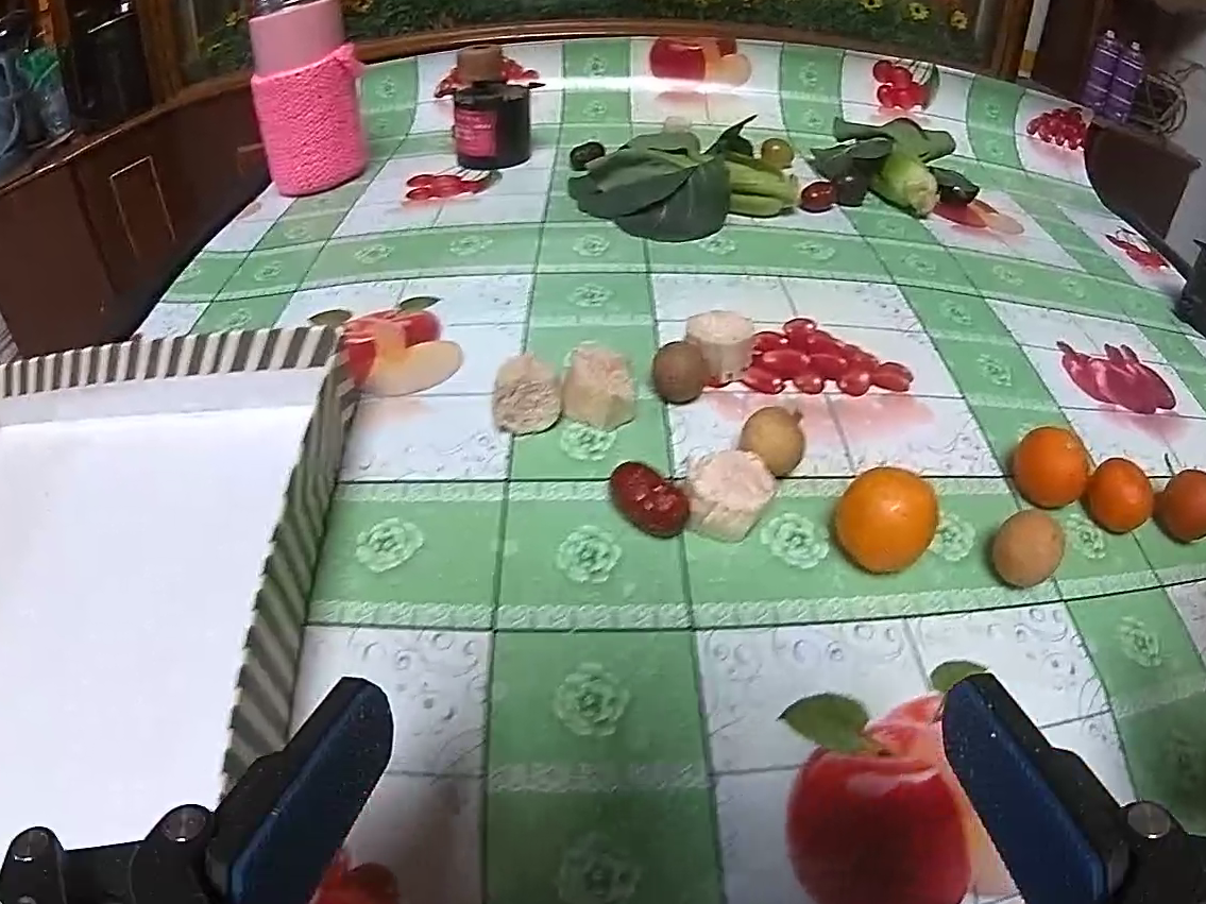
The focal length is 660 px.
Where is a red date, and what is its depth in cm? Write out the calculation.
Position in the image: (649, 496)
Edges: (610, 478), (686, 522)
Span in the image = √((686 - 610)² + (522 - 478)²) = 88 px
Actual span ≈ 2.8 cm
Distance = focal length × actual span / span in the image = 660 × 2.8 / 88 = 21.0 cm
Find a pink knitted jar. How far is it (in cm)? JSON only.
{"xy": [305, 82], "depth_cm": 33.0}
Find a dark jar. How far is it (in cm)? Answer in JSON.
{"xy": [491, 124], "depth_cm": 39.3}
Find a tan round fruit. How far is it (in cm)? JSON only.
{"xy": [1028, 548], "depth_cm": 19.6}
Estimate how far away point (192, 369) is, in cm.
21.6
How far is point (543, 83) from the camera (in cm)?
50.0
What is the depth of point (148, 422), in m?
0.222
